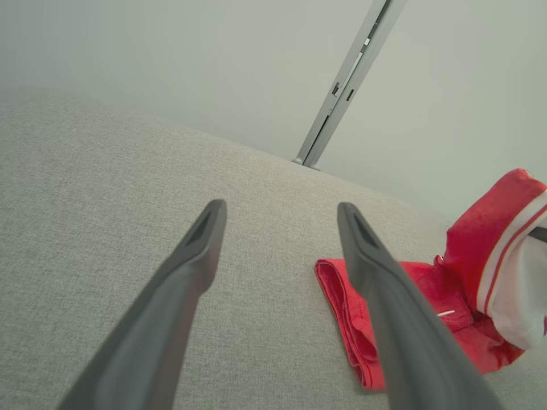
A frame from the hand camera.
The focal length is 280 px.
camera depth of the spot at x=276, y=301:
0.26 meters
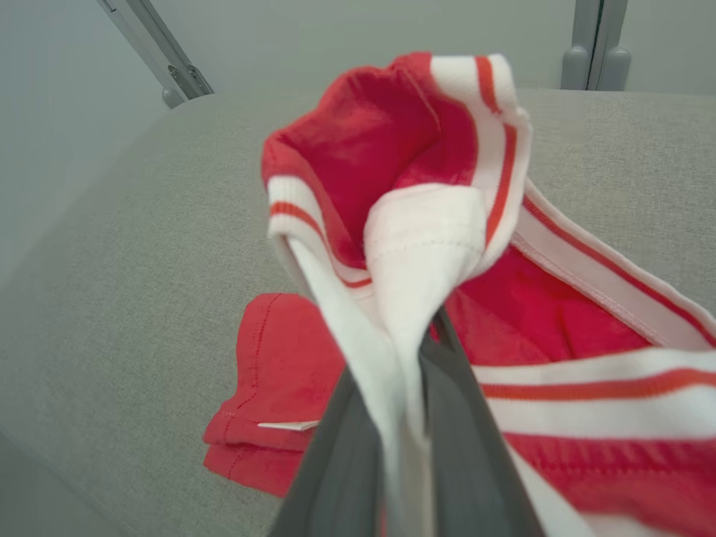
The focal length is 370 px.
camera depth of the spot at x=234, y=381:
0.28 meters
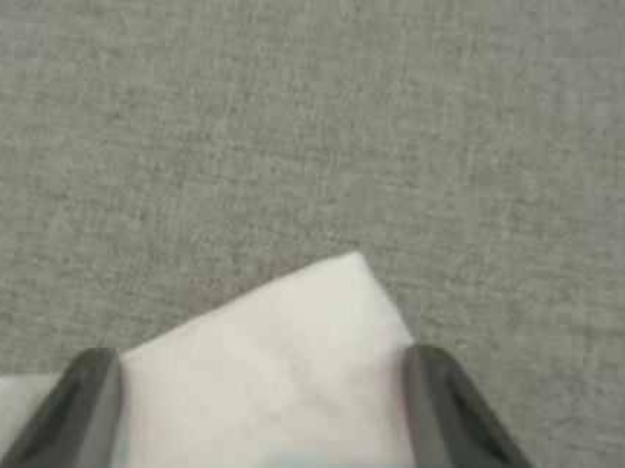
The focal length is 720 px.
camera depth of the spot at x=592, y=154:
0.12 meters
